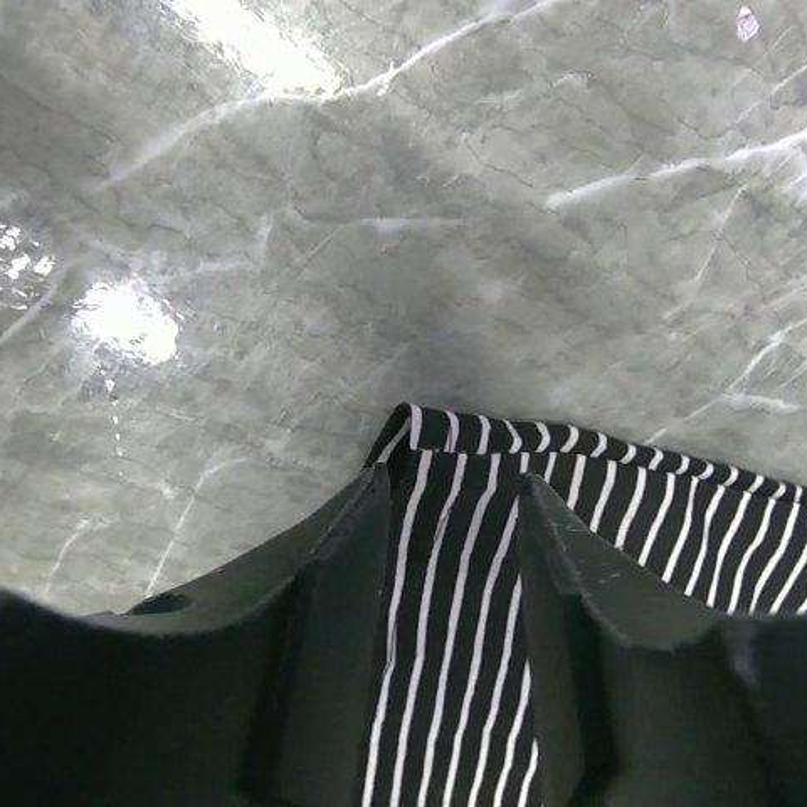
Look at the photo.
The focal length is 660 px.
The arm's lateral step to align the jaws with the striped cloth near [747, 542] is 10 cm to the right.
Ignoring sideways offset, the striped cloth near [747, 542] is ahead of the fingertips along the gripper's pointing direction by 3 cm.
